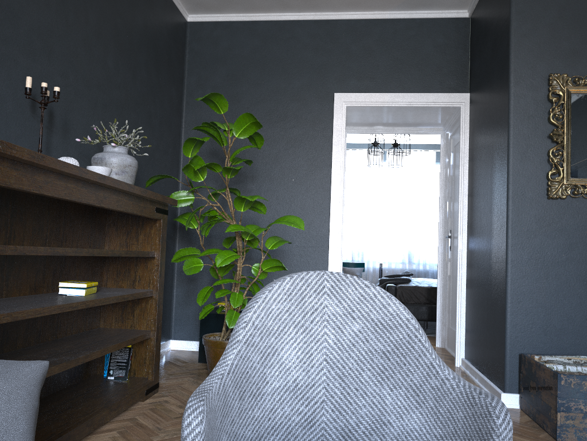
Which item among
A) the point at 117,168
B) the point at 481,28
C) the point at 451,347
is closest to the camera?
the point at 117,168

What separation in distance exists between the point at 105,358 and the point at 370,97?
292 centimetres

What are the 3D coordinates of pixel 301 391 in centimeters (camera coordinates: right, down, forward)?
(2, 39, 122)

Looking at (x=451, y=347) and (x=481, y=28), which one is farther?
(x=451, y=347)

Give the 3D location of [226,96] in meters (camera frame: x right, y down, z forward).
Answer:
(-0.60, -1.18, 4.55)

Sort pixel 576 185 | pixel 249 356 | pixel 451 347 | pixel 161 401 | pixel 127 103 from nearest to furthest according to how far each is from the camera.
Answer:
1. pixel 249 356
2. pixel 161 401
3. pixel 576 185
4. pixel 127 103
5. pixel 451 347

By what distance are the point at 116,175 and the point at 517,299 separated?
2435 mm

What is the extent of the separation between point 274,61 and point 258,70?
16 centimetres

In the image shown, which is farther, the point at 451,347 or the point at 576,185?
the point at 451,347

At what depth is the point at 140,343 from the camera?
3068mm

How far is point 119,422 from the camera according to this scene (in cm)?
250

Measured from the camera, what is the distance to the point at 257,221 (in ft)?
14.6

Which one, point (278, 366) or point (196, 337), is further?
point (196, 337)

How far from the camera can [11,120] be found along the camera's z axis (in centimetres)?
232

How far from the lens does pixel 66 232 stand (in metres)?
2.71

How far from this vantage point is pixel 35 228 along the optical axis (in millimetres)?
2446

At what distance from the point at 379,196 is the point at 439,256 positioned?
3.79m

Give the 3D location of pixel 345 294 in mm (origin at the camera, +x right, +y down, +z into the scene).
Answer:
(132, 165, 1282)

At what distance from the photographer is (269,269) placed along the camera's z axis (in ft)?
10.8

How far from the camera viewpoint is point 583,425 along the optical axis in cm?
245

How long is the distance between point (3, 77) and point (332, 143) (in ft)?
8.88

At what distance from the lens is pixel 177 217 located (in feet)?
12.1

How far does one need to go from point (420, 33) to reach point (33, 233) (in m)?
3.50
